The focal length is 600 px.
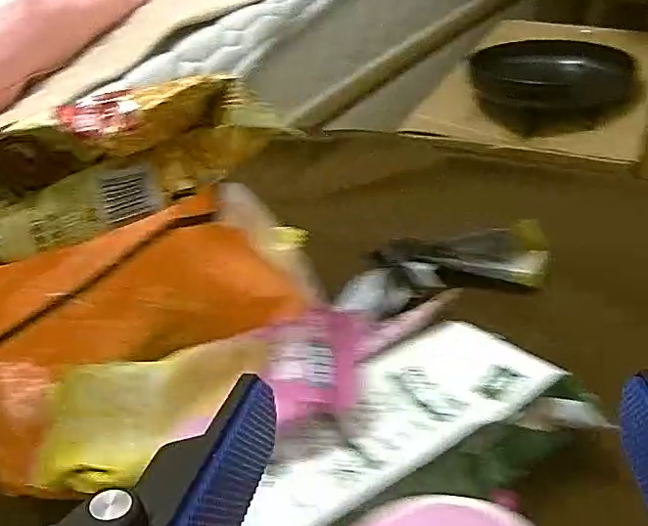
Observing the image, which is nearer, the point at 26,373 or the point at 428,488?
the point at 428,488

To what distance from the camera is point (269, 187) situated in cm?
34.8

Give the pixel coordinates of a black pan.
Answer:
(551, 77)

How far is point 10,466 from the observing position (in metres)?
0.202

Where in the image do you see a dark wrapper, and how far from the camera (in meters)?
(458, 258), 0.264 meters

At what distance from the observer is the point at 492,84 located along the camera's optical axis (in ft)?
2.572

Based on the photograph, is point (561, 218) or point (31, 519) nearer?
point (31, 519)

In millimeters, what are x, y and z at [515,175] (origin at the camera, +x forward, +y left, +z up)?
(298, -98, 45)

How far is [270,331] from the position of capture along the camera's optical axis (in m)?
0.209

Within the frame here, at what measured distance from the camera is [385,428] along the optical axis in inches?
7.11

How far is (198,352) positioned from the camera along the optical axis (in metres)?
0.211

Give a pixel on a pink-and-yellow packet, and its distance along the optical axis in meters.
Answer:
(125, 415), 0.206 meters

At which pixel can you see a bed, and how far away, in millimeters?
(292,4), 742 millimeters

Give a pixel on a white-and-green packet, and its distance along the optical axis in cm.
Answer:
(409, 415), 18.4 cm

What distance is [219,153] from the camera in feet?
0.611

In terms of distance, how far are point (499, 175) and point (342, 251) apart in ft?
0.297

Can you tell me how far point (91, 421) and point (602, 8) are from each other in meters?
1.534

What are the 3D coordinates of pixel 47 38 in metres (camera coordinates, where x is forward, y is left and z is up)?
(0.659, 0.354, 0.265)

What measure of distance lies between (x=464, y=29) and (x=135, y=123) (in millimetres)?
1029

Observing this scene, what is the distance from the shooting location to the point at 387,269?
0.864 feet

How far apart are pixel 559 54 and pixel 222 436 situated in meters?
0.878

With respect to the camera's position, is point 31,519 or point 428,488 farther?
point 31,519

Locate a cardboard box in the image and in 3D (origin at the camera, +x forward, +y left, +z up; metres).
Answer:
(595, 121), at (0.707, -0.345, 0.183)
